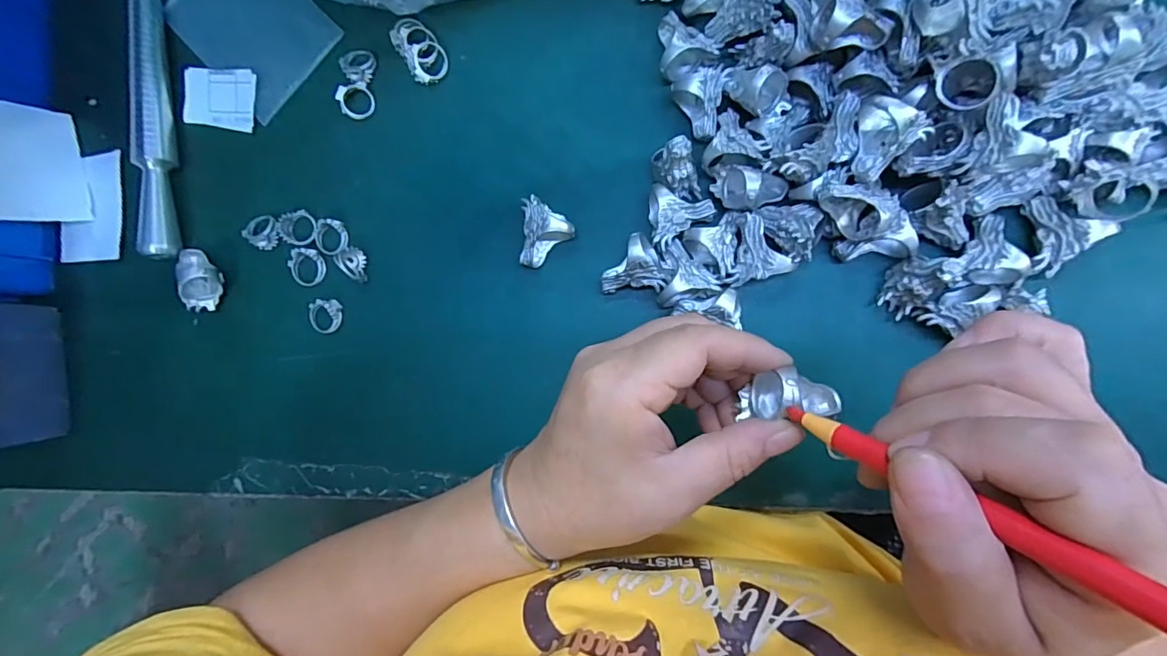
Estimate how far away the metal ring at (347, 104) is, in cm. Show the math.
Edge pixels: (336, 101), (376, 101)
Physical size ≈ 2.5 cm
Size in the image = 376 - 336 = 40 px
Focal length ≈ 500 px
Distance from the camera = focal length × physical size / size in the image = 500 × 2.5 / 40 = 31.2 cm
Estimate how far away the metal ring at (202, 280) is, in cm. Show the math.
Edge pixels: (198, 249), (198, 312)
Physical size ≈ 4.0 cm
Size in the image = 312 - 249 = 63 px
Distance from the camera = focal length × physical size / size in the image = 500 × 4.0 / 63 = 31.7 cm
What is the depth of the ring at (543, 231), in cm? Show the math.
Edge pixels: (535, 195), (535, 269)
Physical size ≈ 4.3 cm
Size in the image = 269 - 195 = 74 px
Distance from the camera = focal length × physical size / size in the image = 500 × 4.3 / 74 = 29.1 cm
